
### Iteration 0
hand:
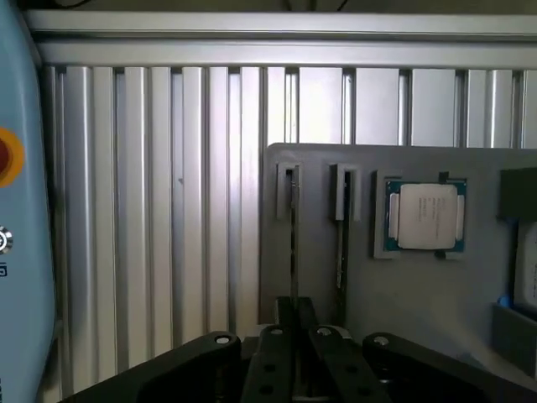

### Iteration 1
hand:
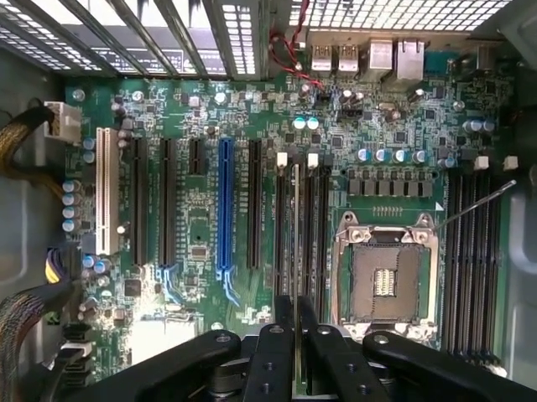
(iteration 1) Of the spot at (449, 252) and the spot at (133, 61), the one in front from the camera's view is the spot at (133, 61).
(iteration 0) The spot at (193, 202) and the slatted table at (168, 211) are 1.8cm apart.
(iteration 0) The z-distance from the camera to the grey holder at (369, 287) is 22.6cm.
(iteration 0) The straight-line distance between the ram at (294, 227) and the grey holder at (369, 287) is 6.7cm.
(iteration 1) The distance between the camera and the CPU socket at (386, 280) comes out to 23.8cm.
